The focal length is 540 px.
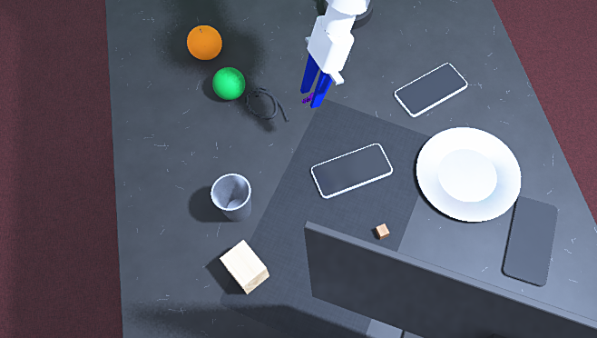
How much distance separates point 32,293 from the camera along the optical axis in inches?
71.49

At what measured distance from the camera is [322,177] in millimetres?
1042

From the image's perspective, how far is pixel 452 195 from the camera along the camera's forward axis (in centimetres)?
101.6

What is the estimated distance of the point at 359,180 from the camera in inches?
40.76

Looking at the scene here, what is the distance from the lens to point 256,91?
1138 mm

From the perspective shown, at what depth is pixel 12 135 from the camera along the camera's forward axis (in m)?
2.082

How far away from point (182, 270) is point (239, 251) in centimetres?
12.4

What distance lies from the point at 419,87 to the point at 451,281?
0.657m

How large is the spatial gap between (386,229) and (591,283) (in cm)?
37.4

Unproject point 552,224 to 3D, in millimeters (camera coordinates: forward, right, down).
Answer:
(977, 470, 103)

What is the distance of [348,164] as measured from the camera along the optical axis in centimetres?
105.1

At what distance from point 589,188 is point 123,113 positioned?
1589mm

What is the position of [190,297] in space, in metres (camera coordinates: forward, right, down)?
(0.965, -0.189, 0.227)

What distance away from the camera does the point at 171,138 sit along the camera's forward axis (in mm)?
1106

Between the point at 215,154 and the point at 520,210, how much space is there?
598 millimetres

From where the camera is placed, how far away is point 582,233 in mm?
975

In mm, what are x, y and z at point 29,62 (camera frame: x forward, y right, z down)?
(2228, -1085, -431)
